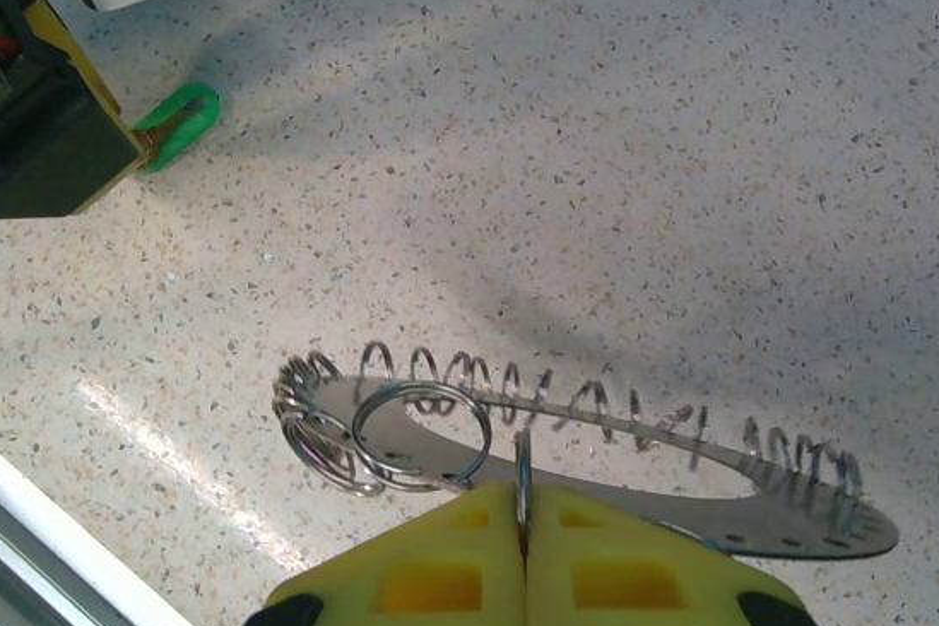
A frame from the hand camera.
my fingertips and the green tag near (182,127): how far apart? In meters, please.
0.249 meters
